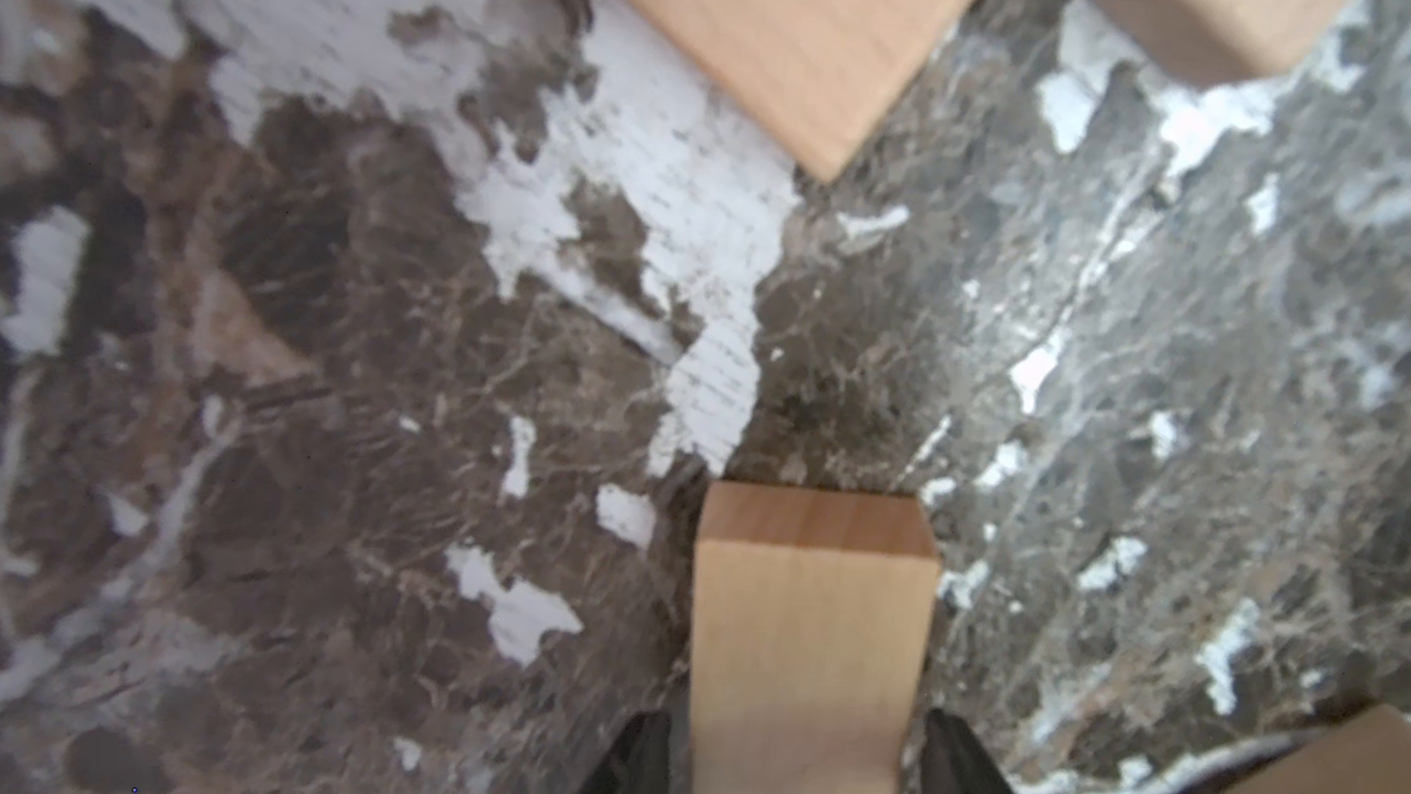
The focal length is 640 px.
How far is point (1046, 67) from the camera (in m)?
0.068
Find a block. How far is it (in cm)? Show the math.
Position in the image: (813, 598)
Edge pixels: (689, 720), (903, 736)
Span in the image = √((903 - 689)² + (736 - 720)²) = 215 px
Physical span ≈ 2.8 cm
Depth = focal length · physical span / span in the image = 640 · 2.8 / 215 = 8.3 cm
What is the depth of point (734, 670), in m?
0.080
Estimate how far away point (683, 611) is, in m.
0.095
